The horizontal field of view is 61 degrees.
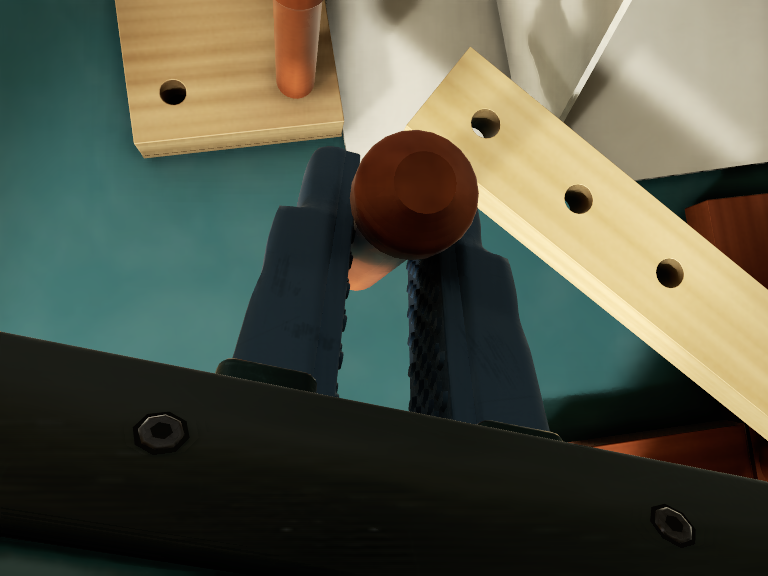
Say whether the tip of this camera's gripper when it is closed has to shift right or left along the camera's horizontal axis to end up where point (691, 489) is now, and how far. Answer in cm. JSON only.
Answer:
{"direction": "right", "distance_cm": 3.3}

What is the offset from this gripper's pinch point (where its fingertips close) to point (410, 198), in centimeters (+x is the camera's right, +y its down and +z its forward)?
(0.4, 0.6, -5.0)

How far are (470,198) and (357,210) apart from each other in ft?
0.060

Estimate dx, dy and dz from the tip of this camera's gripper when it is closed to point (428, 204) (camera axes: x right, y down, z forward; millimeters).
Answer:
(7, 7, -49)

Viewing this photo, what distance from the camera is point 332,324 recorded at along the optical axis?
9.7 cm

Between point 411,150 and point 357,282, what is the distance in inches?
2.77

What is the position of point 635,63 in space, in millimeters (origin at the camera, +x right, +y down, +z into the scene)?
(122, -109, 318)

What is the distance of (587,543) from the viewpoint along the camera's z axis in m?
0.061

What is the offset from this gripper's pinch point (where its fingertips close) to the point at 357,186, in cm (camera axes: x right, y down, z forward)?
(-0.4, 0.4, -4.6)

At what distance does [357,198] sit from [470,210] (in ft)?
0.061

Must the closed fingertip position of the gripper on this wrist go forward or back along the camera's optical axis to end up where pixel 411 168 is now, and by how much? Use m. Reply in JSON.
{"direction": "back", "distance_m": 0.049}

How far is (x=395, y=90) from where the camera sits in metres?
0.299

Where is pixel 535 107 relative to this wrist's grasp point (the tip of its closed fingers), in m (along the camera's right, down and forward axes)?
(0.051, -0.040, 0.069)

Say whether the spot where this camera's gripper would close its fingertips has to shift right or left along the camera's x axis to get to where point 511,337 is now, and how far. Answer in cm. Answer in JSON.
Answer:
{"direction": "right", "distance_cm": 2.0}

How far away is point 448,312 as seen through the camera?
0.106 meters

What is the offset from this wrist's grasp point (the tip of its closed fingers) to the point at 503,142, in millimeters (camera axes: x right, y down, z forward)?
(39, -28, 67)

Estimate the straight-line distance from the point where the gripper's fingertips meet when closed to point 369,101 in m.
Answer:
0.159

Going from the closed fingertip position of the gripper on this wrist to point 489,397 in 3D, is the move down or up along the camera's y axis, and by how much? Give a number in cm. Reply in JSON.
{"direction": "down", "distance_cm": 3.6}

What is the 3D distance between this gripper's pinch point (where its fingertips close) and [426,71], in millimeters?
172

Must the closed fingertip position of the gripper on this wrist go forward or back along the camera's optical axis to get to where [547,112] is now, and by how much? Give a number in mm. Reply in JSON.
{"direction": "forward", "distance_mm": 70}
